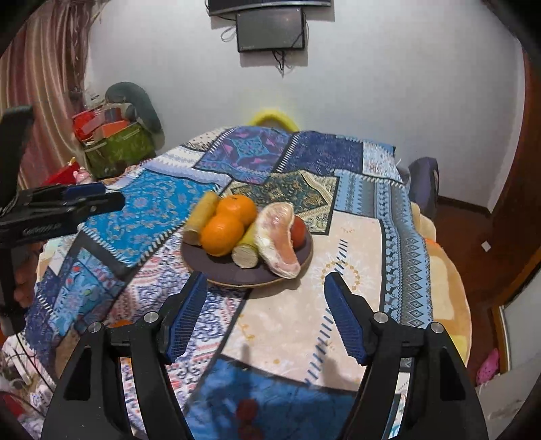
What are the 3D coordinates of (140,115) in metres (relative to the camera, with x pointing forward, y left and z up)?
(1.199, 0.918, 0.807)

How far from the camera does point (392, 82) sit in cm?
85.2

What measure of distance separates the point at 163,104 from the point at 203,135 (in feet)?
3.57

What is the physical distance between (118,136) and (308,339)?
157.4 centimetres

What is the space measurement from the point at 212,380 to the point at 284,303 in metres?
0.12

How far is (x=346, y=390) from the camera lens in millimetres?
150

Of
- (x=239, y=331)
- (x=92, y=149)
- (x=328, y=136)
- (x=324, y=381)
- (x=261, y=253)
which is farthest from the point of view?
(x=92, y=149)

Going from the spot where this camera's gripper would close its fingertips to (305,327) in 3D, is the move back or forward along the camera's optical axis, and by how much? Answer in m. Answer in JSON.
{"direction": "forward", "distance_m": 0.083}

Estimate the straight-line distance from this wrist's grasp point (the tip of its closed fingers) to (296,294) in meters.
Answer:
0.13

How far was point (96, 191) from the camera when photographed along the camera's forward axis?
177mm

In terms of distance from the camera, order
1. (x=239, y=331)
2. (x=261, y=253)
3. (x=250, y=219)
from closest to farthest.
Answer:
(x=239, y=331)
(x=261, y=253)
(x=250, y=219)

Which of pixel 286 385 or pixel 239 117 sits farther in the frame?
pixel 239 117

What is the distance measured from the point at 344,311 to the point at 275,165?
0.47 metres

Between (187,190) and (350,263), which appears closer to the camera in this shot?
(350,263)

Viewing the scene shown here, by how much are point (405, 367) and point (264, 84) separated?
1.38m

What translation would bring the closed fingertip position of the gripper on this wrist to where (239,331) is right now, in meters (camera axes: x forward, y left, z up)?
(0.079, 0.029, -0.081)

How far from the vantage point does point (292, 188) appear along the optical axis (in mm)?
421

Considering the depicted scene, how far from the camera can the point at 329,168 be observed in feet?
1.50

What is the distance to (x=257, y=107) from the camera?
1.18m

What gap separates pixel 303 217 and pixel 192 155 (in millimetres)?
358

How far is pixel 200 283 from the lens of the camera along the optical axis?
0.10 meters

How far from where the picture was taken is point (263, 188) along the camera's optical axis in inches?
17.45

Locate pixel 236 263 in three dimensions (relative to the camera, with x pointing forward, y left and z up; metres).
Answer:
(0.267, 0.036, -0.051)

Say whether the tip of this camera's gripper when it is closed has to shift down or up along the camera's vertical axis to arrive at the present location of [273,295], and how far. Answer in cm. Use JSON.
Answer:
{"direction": "down", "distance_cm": 4.9}

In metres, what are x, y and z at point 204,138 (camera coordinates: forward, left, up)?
(0.559, 0.175, 0.250)

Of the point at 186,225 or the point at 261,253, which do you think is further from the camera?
the point at 186,225

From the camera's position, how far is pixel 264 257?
241 millimetres
